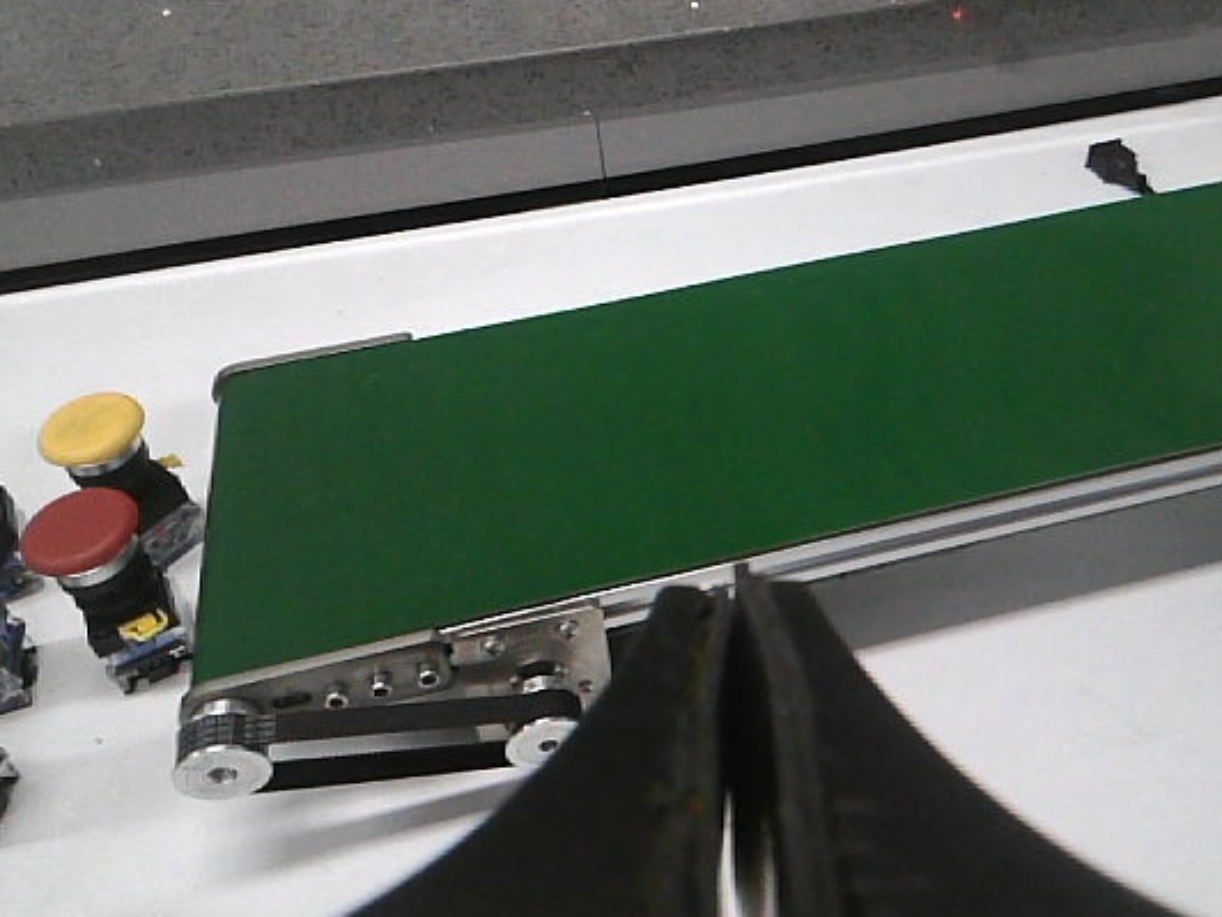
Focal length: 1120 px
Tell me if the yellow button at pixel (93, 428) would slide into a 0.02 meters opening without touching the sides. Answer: no
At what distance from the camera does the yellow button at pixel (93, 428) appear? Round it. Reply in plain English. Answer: The yellow button at pixel (93, 428) is at a depth of 0.44 meters.
